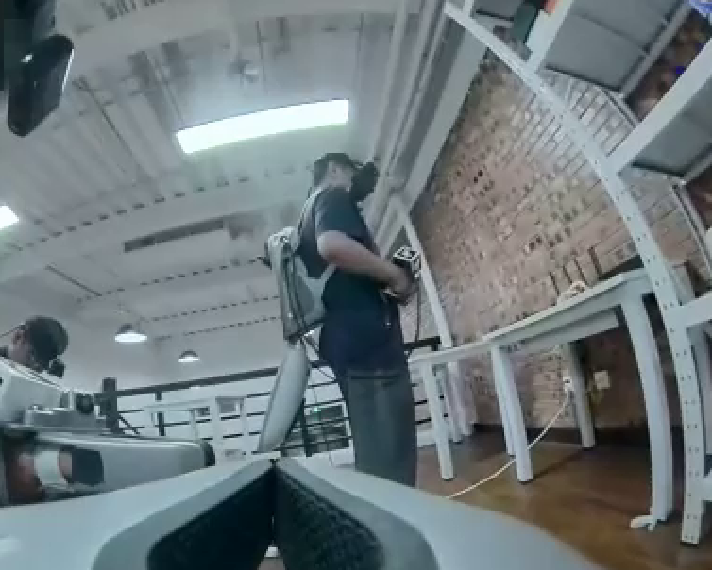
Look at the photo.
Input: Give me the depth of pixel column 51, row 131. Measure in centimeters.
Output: 131 centimeters
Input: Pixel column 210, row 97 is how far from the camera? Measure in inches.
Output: 70 inches
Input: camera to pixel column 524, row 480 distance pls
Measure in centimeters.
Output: 109 centimeters
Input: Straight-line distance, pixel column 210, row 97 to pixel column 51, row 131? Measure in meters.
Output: 1.31 meters
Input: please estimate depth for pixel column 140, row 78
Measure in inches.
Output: 56 inches
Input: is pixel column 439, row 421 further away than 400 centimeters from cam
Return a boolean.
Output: False
